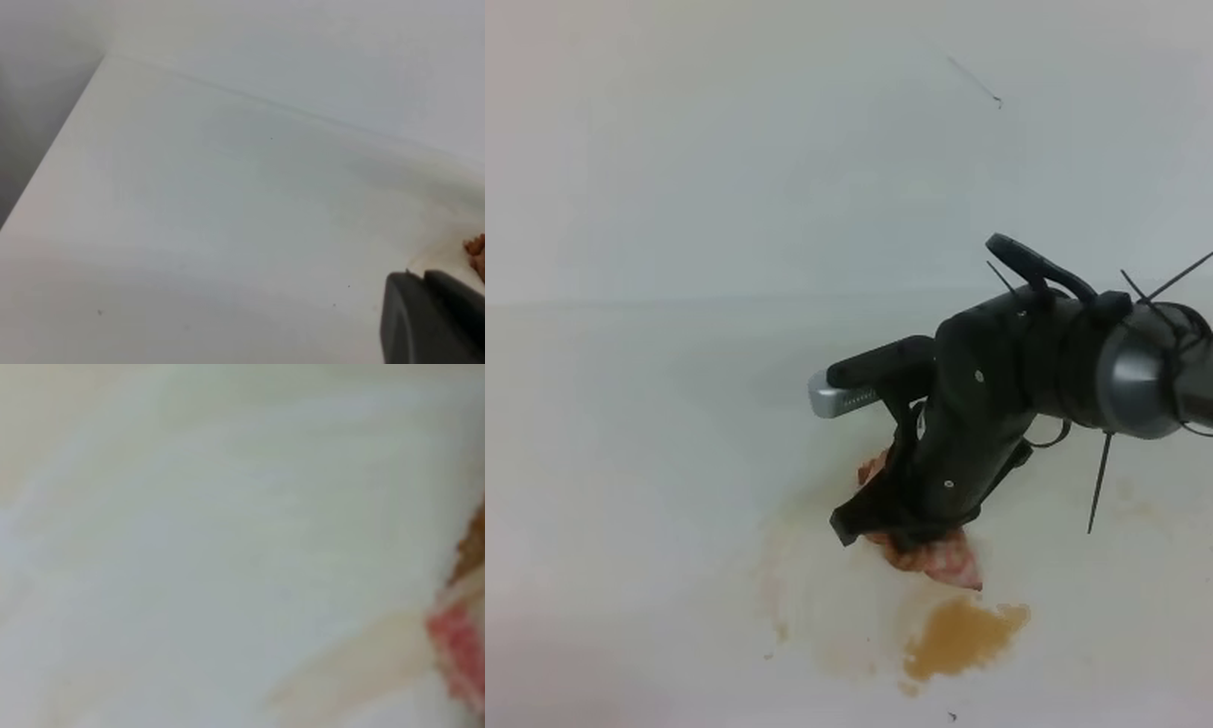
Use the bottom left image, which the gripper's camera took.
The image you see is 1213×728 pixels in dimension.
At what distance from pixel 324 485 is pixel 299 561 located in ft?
0.045

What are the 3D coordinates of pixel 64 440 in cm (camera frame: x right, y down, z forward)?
(-3.1, -1.8, 15.9)

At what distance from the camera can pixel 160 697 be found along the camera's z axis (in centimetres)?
16.5

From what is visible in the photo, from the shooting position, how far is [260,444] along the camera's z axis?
0.511 feet

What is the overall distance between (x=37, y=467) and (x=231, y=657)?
4.7cm

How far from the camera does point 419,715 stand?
16.0 centimetres

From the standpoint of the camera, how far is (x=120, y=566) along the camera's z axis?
162 millimetres

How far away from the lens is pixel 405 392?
0.498 feet

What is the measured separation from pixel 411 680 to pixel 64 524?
2.60 inches

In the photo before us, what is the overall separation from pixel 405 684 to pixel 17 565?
71 millimetres

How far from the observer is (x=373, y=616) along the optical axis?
0.158m

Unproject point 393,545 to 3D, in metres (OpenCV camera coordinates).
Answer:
(0.026, 0.000, 0.156)

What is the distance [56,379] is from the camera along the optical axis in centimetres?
15.7

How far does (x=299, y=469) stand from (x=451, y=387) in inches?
1.11

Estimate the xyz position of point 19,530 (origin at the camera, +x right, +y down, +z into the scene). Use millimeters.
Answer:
(-39, -3, 162)

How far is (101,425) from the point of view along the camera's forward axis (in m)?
0.158

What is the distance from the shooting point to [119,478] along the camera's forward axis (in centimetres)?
15.9
